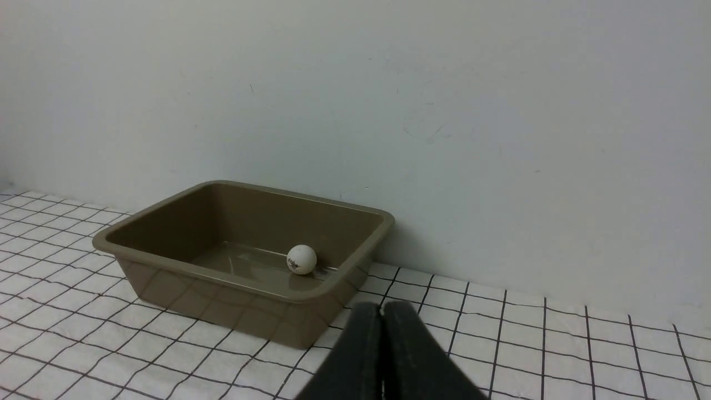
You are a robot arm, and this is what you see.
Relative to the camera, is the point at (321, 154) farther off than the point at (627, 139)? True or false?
True
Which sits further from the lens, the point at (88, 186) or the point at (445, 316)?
The point at (88, 186) is deeper.
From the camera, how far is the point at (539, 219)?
The point at (539, 219) sits about 59.8cm away.
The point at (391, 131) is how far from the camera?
61.3cm, roughly.
